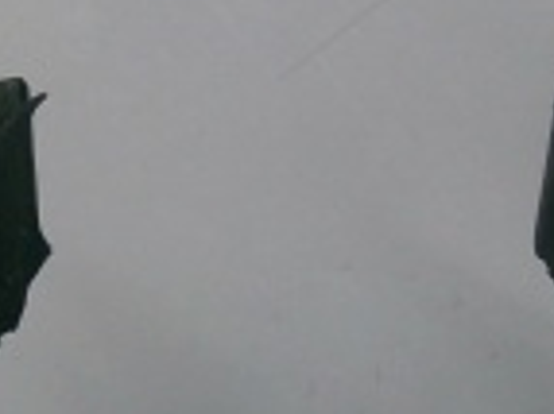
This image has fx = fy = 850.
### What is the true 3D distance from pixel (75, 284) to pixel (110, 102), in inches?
Just about 2.5in.

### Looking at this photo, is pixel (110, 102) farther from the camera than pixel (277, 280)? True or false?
True.

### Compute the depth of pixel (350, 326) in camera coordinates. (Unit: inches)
It's roughly 6.6in from the lens.

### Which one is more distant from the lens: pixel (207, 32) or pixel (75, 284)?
Pixel (207, 32) is deeper.

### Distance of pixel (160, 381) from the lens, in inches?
That's 6.3in.

